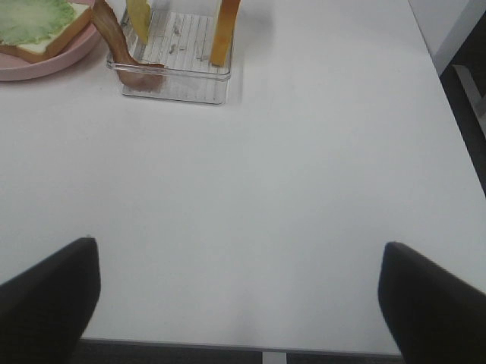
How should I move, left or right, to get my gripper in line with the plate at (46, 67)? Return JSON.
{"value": "left"}
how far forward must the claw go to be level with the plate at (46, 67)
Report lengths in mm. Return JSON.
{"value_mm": 339}
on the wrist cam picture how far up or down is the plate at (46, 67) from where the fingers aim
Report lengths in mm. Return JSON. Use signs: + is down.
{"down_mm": -26}
